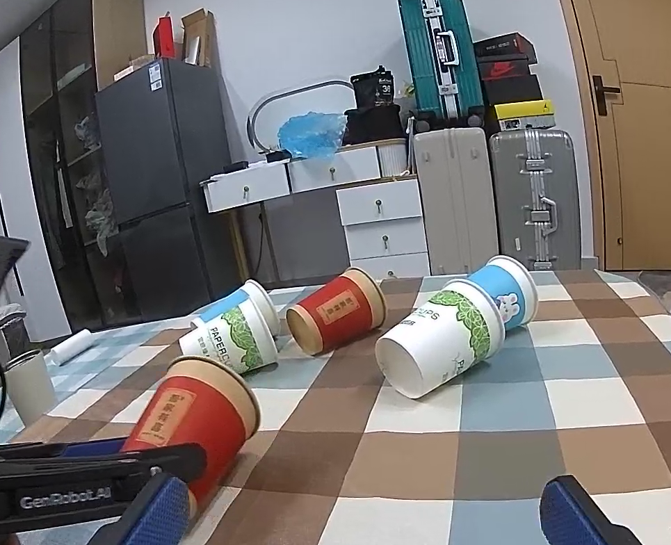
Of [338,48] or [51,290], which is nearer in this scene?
[338,48]

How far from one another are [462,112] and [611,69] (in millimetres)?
1386

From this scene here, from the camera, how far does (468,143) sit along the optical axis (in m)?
1.836

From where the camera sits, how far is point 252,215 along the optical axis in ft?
9.741

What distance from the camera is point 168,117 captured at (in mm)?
2380

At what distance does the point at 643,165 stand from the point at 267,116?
2.504 meters

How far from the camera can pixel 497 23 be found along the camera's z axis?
2308 millimetres

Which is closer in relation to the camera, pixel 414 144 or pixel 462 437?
pixel 462 437

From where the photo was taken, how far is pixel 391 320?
1.690 ft

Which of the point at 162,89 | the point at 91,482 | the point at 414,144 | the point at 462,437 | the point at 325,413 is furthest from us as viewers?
the point at 162,89

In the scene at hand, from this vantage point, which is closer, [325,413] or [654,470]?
[654,470]

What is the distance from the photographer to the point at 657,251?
7.638 ft

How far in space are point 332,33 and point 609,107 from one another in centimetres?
185.5

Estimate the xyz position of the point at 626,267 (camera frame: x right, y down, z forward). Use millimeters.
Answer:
(1941, -131, 2414)

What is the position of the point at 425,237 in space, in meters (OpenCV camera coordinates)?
(0.419, -0.172, 1.979)

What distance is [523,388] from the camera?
304mm

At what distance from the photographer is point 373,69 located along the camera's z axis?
2.484 metres

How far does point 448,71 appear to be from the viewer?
1883mm

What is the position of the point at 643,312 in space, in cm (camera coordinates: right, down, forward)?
(35.7, 2.9, 40.4)

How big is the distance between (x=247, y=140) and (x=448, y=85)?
149.9 cm

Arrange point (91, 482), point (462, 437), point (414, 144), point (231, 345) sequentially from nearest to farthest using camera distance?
point (91, 482), point (462, 437), point (231, 345), point (414, 144)

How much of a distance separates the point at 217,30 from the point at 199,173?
1.236 m

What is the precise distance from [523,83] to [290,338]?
6.826ft
